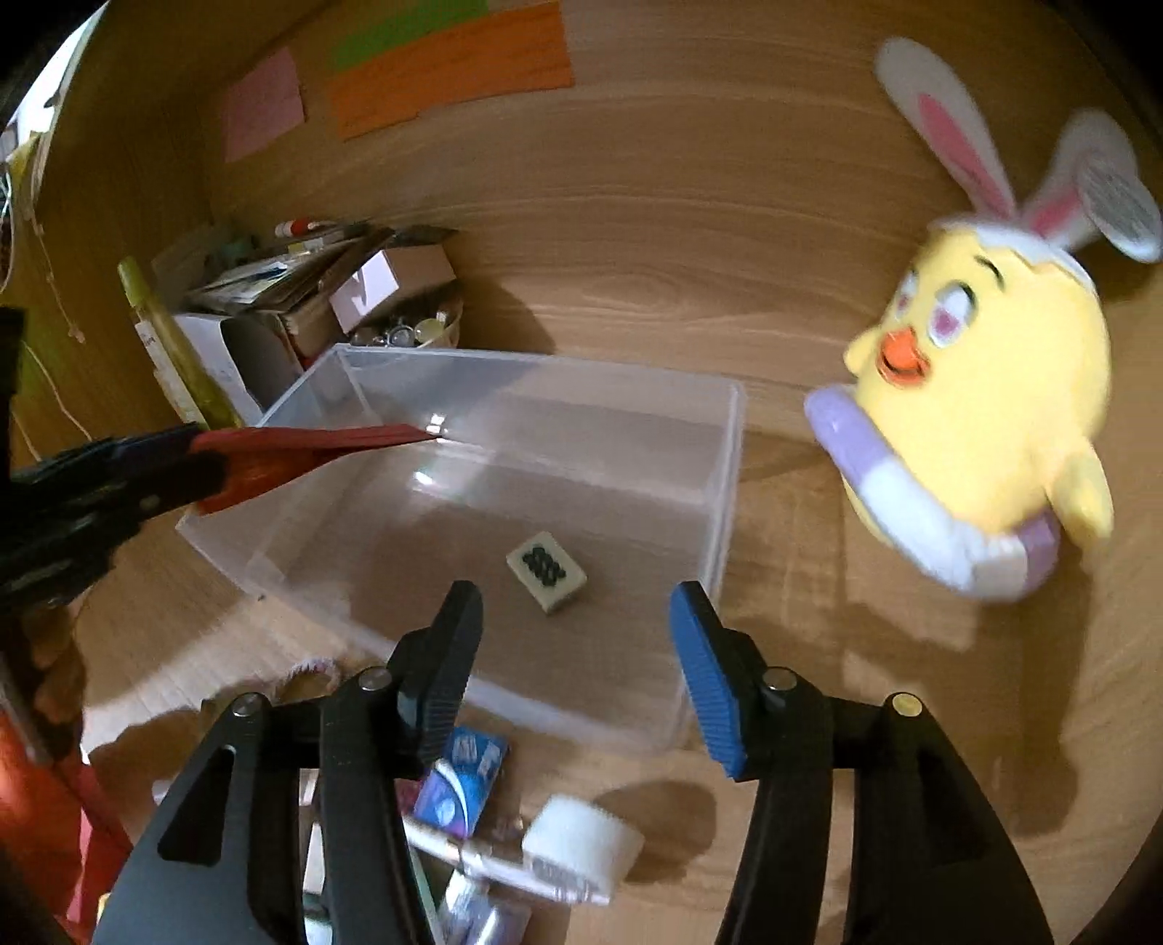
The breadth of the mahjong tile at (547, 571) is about 2.5 cm.
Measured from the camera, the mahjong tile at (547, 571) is 20.2 cm away.
